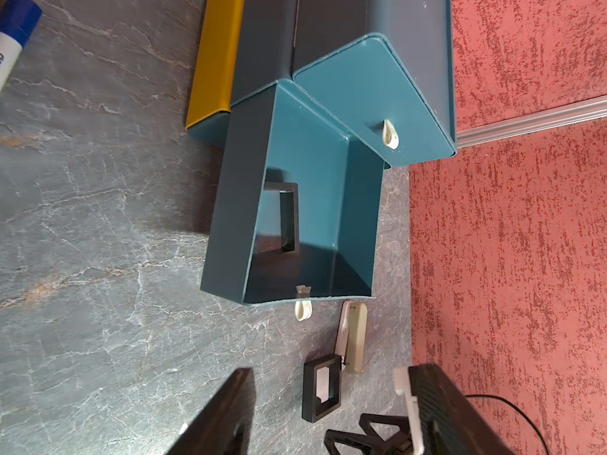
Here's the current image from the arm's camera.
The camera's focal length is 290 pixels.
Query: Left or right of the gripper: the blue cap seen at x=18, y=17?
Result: Left.
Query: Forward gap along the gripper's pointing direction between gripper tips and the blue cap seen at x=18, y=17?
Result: 169 millimeters.
